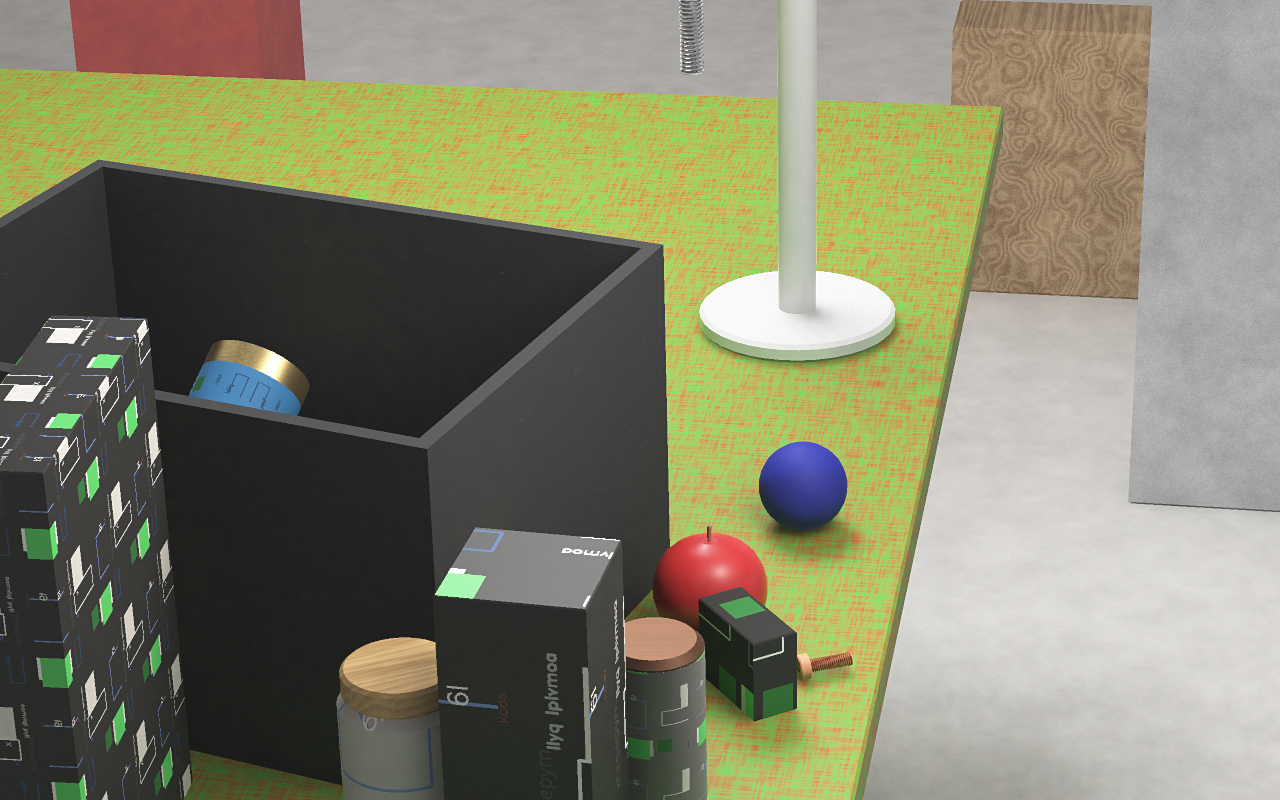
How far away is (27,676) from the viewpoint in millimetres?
1510

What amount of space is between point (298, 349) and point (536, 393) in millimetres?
313

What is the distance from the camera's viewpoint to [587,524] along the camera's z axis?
1.827 m

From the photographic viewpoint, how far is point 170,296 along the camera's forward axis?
2.026 meters

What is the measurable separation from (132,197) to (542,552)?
0.592 meters

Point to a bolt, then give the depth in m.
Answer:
[820,664], 1.829 m

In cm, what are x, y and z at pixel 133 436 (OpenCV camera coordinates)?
(-26.0, 1.9, 160.7)

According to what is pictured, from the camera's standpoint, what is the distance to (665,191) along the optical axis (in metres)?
2.551

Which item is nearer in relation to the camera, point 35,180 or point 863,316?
point 863,316

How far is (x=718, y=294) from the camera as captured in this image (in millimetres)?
2319

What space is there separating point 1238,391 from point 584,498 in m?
1.790

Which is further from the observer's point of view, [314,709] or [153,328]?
[153,328]

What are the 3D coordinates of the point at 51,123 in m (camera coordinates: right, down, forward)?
(-0.514, -0.242, 2.733)

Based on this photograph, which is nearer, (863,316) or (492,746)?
(492,746)

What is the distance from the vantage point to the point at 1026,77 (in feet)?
13.032

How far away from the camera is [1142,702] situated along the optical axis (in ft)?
10.340

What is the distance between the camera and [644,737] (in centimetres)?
160.3

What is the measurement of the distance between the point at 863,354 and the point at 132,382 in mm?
772

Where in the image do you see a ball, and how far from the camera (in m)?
[803, 486], 1.969 m
